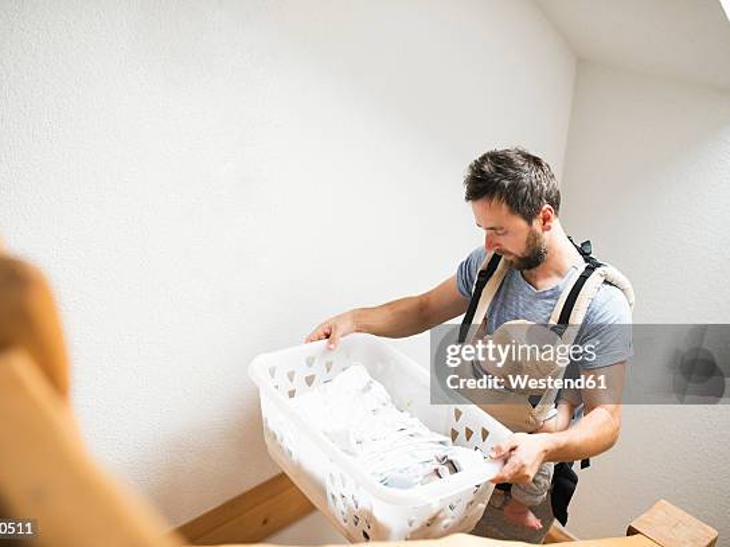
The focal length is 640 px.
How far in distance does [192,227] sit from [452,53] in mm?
832

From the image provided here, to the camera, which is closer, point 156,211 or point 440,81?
point 156,211

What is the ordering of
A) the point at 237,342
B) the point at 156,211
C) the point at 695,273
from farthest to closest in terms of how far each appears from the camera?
the point at 695,273
the point at 237,342
the point at 156,211

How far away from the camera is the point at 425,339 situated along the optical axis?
78.3 inches

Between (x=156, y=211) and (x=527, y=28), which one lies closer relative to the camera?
(x=156, y=211)

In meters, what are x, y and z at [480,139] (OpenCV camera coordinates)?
(0.33, -0.38, 1.85)

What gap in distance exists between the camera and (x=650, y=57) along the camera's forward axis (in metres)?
1.75

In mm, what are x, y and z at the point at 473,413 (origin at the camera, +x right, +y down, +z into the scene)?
(216, 277, 1281)

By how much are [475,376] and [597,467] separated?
0.89 metres

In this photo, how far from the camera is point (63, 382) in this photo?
0.28 meters

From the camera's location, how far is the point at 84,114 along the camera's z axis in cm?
109

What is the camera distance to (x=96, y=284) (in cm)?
118

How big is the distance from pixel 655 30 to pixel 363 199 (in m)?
0.83

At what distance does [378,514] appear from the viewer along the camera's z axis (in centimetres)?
103

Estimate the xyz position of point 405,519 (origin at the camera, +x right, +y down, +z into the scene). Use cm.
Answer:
(6, 39, 101)

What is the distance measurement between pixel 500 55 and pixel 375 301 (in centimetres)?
76

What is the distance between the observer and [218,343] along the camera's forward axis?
1418 mm

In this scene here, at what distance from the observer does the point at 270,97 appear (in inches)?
52.5

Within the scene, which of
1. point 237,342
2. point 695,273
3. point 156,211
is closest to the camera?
point 156,211

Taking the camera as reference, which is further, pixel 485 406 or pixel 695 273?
pixel 695 273

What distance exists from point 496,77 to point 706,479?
4.17ft

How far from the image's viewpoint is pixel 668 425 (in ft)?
6.25

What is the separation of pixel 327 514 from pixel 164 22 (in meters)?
0.94
